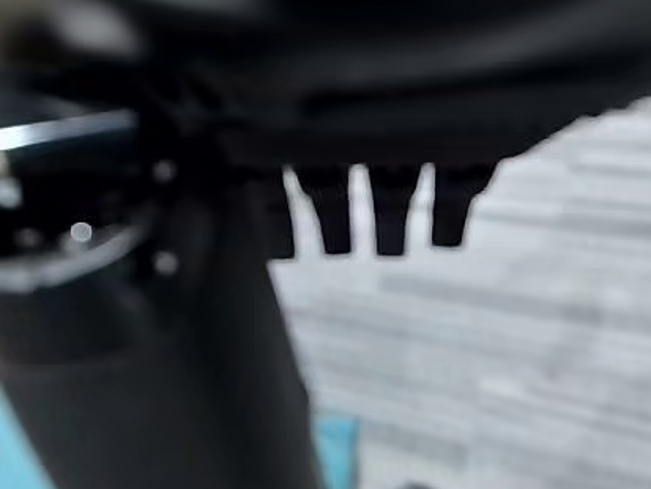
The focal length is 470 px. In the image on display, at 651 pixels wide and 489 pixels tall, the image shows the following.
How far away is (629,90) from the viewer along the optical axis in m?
0.057

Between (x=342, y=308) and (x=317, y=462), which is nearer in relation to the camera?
(x=317, y=462)

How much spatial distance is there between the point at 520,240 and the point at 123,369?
2.302ft

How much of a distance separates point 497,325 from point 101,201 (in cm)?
65.9

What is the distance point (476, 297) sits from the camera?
67.7 centimetres

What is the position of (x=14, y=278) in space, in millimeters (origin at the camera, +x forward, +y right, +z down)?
(58, -34, 4)

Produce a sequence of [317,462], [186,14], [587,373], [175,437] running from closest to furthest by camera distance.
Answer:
[186,14], [175,437], [317,462], [587,373]

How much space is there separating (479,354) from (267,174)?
618mm

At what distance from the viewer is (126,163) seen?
0.063 m

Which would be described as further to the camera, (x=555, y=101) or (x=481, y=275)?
(x=481, y=275)

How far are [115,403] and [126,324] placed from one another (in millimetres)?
12

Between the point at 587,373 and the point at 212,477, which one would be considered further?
the point at 587,373

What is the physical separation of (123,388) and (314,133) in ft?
0.135

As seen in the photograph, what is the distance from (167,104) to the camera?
59mm

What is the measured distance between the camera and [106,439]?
0.222 feet

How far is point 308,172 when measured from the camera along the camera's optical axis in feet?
0.345

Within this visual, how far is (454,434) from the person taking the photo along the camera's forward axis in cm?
61.5

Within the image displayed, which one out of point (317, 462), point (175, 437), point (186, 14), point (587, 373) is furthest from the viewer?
point (587, 373)

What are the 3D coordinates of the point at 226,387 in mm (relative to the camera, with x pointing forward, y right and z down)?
(72, -14, 21)

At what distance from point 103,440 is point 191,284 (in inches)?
0.95

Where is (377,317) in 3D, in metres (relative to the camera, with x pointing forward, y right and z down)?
(0.719, 0.080, 0.112)

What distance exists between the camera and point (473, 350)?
0.649 meters

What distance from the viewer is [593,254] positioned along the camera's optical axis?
64.5 cm
